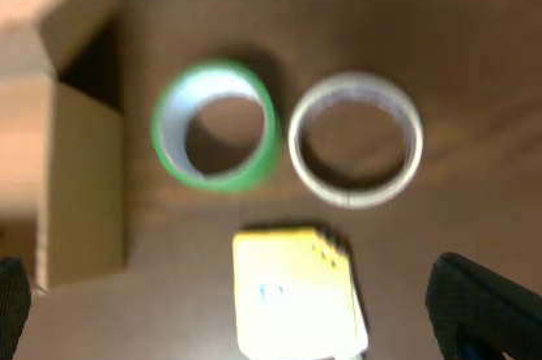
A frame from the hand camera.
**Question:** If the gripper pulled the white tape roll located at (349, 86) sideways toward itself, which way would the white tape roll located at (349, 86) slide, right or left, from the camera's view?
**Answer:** left

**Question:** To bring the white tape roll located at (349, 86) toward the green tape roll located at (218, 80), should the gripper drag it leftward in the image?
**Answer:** yes

